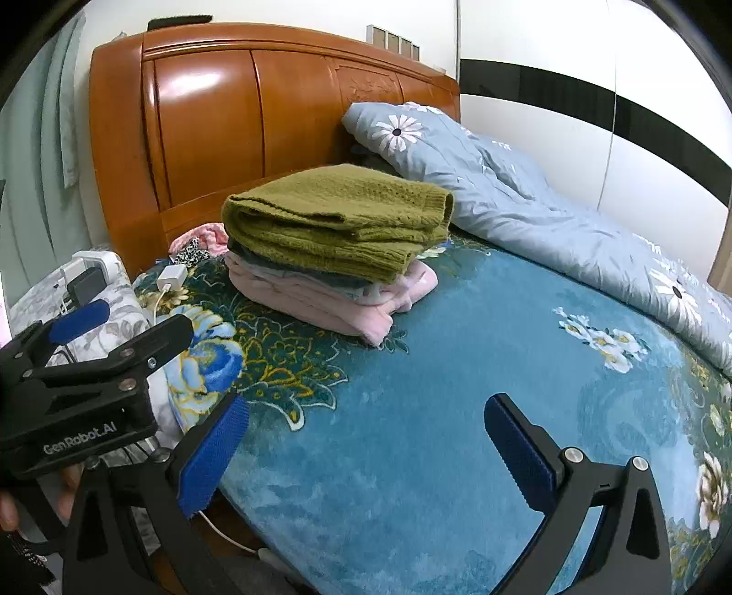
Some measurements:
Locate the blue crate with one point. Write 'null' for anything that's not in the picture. null
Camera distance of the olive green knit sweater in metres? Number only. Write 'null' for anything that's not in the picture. 0.28
